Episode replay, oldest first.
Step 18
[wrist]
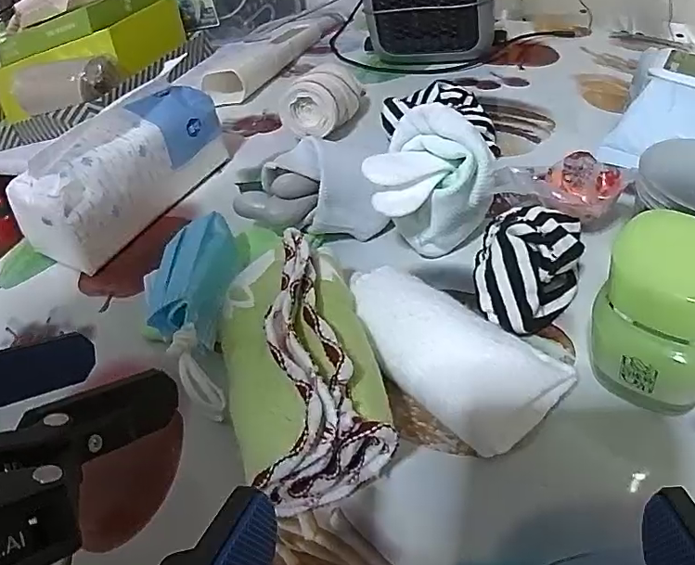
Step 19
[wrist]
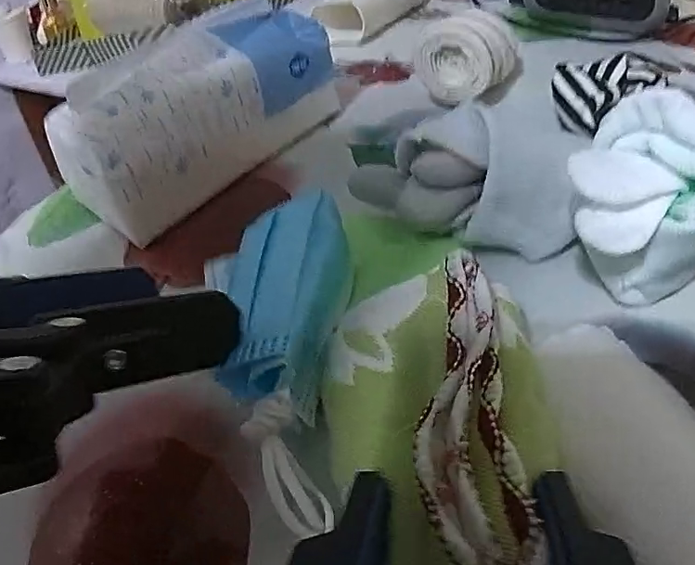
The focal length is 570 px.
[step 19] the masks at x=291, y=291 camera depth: 16 cm
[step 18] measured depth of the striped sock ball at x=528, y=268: 23 cm
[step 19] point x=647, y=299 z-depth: 17 cm
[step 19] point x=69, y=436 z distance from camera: 19 cm
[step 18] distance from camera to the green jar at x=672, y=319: 16 cm
